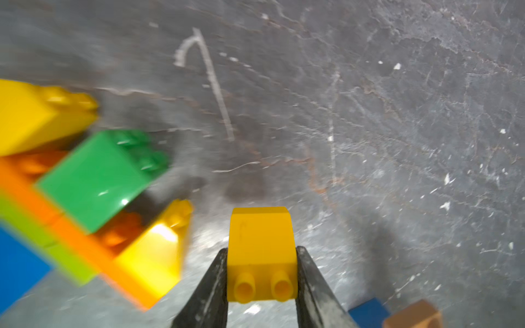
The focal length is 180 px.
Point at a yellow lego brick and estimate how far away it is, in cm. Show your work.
Location: (261, 275)
Opposite edges: (227, 256), (296, 254)
Size in pixels = √((296 - 227)² + (256 - 254)²) = 69 px
Real size ≈ 3.0 cm
Distance from the camera = focal length × real size / size in pixels = 180 × 3.0 / 69 = 7.8 cm
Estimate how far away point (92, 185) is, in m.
0.085
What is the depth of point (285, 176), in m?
0.138
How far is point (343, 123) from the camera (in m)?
0.142
